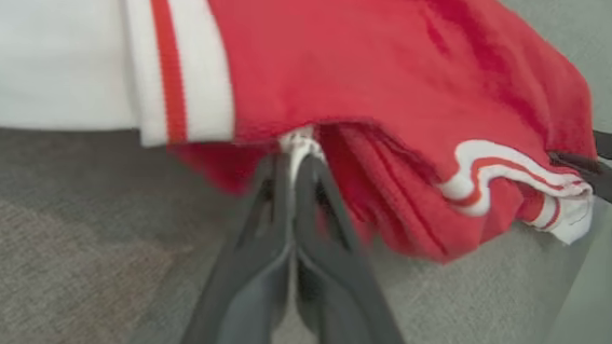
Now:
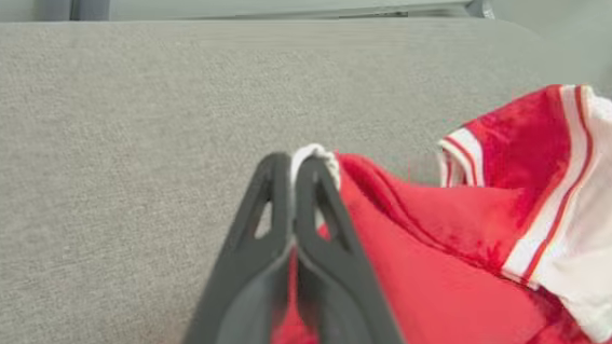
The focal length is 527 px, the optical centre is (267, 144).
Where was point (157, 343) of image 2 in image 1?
out of view
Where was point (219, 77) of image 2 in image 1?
out of view
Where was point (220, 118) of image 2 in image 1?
out of view
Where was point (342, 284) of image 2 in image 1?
on the gripper
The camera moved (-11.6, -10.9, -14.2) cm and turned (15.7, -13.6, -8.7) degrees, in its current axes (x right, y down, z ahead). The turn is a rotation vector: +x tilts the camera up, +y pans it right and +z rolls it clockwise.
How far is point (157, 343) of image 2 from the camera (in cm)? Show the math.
Same point in image 1: out of view, so can't triangulate
Estimated depth ≈ 24.5 cm
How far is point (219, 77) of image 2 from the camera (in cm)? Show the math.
Same point in image 1: out of view, so can't triangulate
Estimated depth ≈ 37.6 cm
